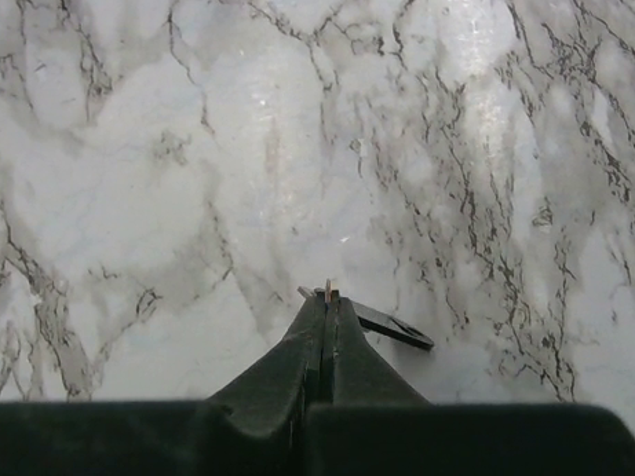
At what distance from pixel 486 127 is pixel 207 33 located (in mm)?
113

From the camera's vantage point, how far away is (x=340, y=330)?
4.64 inches

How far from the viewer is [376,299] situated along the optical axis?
192 millimetres

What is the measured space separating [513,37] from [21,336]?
225 mm

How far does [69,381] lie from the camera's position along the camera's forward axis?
0.735ft

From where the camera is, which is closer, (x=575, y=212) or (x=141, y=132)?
(x=575, y=212)

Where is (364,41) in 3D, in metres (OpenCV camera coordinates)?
(0.017, -0.071, 0.196)

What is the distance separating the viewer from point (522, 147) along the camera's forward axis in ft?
0.59

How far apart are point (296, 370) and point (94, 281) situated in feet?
0.50

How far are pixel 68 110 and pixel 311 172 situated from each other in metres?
0.11

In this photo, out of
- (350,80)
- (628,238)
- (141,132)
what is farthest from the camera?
(141,132)

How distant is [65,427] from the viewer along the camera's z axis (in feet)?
0.11

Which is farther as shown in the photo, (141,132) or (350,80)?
(141,132)

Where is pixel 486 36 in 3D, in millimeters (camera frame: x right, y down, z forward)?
(59, -70, 184)

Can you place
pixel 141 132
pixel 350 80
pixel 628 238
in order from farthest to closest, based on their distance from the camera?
pixel 141 132 → pixel 350 80 → pixel 628 238

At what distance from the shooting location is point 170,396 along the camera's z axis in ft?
0.70

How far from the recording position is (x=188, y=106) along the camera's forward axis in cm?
21.3

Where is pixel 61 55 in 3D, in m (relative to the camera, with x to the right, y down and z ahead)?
(-0.105, -0.075, 0.229)

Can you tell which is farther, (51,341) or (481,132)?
(51,341)

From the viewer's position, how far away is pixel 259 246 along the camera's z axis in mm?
204

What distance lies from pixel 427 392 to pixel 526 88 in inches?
4.35

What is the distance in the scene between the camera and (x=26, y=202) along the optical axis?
231mm

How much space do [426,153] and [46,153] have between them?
15.6 cm
